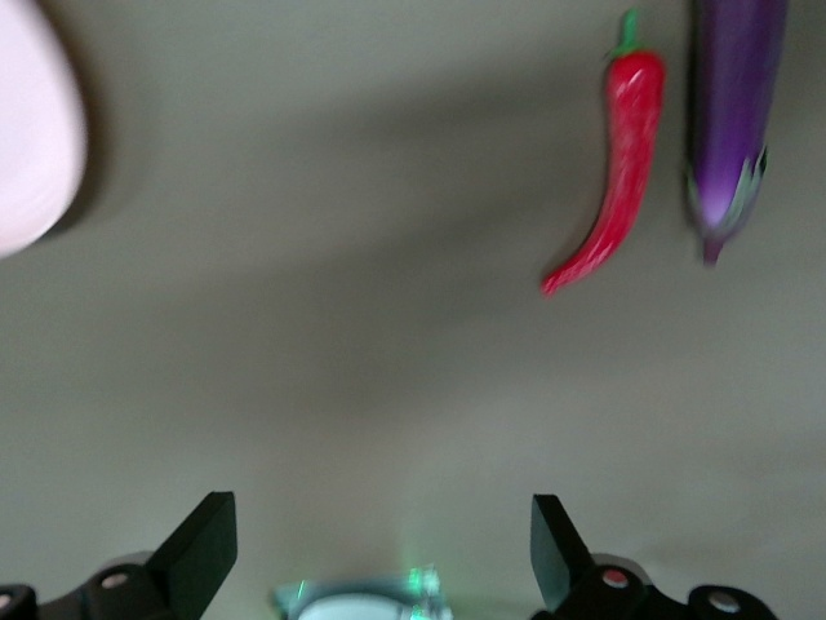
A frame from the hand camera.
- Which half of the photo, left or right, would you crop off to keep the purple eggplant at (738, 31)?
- left
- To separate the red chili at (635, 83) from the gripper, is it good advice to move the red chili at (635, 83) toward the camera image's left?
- no
